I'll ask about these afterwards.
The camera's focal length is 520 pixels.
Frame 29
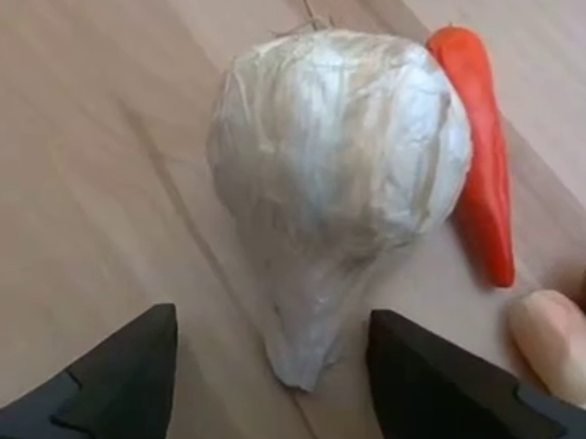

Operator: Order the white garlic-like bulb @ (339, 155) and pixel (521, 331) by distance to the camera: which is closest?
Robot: white garlic-like bulb @ (339, 155)
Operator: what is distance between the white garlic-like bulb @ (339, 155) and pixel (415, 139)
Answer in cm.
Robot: 1.0
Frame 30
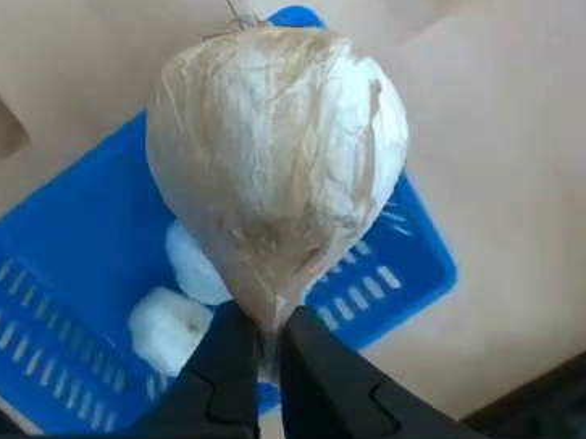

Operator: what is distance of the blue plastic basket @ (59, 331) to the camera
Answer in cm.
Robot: 20.1
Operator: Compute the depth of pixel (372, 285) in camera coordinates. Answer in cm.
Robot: 20.6
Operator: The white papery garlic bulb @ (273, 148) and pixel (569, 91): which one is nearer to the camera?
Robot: white papery garlic bulb @ (273, 148)
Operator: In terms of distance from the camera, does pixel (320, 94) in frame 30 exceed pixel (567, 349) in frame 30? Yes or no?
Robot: no
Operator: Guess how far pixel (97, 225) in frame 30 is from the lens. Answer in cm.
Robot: 20.4
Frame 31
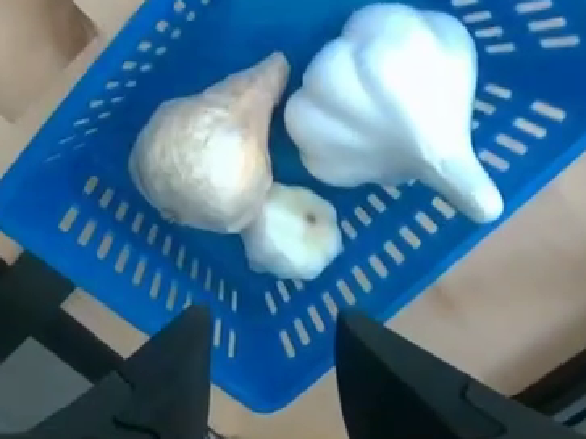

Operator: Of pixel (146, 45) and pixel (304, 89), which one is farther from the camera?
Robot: pixel (304, 89)
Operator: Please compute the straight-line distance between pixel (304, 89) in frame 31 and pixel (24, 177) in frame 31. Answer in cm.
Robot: 8.4
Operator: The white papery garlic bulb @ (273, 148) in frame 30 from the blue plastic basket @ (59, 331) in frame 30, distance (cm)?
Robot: 15.5
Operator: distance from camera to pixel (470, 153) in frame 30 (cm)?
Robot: 24.3
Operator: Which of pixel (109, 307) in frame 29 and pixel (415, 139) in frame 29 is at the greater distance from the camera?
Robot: pixel (109, 307) in frame 29
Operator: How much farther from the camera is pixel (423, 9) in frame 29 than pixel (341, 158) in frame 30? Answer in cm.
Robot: 2.9
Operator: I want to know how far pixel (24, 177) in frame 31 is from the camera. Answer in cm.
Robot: 13.1
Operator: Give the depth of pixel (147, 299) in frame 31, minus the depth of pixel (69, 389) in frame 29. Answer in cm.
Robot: 9.6
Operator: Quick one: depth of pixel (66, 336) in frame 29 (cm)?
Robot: 10.7
